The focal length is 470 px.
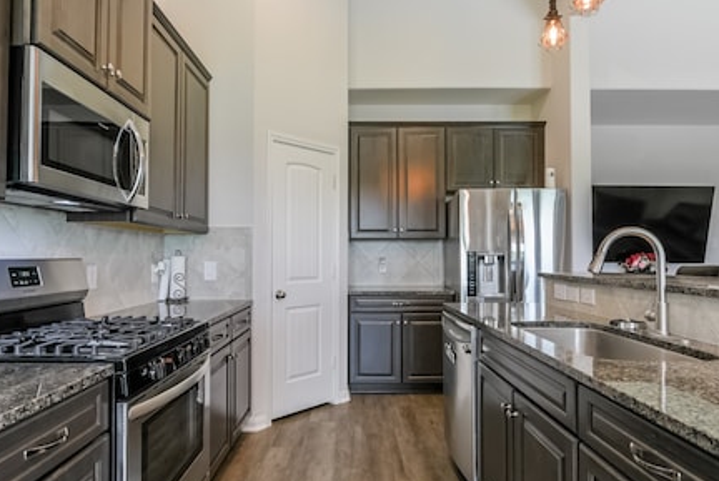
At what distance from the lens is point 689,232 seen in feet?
17.2

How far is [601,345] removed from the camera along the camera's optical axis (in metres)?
2.02

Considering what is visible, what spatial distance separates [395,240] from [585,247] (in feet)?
5.63

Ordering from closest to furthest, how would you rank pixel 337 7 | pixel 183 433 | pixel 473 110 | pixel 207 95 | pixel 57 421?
pixel 57 421, pixel 183 433, pixel 207 95, pixel 337 7, pixel 473 110

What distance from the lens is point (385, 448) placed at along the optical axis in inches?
116

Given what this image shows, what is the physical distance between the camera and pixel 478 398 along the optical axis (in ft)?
7.28

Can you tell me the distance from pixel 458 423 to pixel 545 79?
3.37 m

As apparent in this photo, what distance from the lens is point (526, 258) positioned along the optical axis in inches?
158

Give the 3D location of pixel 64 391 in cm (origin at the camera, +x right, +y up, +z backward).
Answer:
(-68, -35, -106)

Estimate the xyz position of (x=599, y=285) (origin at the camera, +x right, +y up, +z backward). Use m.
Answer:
(1.18, -0.22, -2.33)

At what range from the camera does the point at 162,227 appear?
260 cm

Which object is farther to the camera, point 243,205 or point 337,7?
point 337,7

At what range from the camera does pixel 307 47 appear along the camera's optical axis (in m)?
3.75

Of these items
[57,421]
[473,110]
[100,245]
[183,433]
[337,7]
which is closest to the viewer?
[57,421]

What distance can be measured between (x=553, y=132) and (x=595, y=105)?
3.09 ft

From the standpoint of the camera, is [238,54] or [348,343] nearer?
[238,54]

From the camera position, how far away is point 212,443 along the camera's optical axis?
7.69 ft

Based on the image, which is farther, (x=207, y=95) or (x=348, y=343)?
(x=348, y=343)

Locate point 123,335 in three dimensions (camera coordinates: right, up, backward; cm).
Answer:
(-82, -33, -161)

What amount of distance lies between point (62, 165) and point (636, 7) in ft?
16.5

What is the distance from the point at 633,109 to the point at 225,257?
449 cm

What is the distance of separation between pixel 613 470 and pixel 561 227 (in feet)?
10.6

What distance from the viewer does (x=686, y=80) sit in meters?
4.46
